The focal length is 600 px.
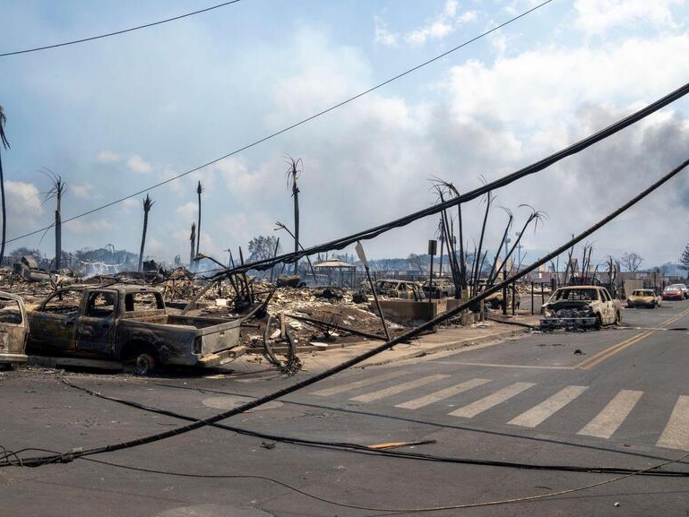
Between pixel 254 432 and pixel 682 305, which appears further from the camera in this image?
pixel 682 305

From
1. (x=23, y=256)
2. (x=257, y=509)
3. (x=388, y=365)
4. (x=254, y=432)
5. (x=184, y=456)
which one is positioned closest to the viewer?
(x=257, y=509)

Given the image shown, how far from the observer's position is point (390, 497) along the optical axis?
5.01 metres

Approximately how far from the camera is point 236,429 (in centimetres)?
716

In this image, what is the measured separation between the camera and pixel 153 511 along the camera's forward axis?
176 inches

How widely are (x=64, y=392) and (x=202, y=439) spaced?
11.9ft

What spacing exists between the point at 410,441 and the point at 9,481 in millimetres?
4060

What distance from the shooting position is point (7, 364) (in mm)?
10561

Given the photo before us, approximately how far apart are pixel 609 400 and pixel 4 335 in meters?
10.0

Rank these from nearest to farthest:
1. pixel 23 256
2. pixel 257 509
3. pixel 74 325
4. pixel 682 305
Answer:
pixel 257 509 → pixel 74 325 → pixel 23 256 → pixel 682 305

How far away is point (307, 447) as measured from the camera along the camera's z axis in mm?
6452

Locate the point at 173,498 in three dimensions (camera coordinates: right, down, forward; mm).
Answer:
(-1384, 1941, 4747)

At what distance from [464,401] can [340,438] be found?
2998 millimetres

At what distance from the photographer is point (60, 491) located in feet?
15.8

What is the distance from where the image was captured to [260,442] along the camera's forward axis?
21.8 feet

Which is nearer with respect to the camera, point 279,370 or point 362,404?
point 362,404

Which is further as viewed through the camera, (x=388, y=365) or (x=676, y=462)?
(x=388, y=365)

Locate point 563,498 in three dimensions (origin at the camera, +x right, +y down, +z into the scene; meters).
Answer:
(1.81, 2.00, 5.11)

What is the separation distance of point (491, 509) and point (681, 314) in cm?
3366

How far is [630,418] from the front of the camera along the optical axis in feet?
26.5

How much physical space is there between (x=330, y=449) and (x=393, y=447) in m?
0.69

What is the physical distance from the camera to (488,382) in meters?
11.0

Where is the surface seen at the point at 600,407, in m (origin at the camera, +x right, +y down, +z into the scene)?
(3.64, 2.13, 8.79)
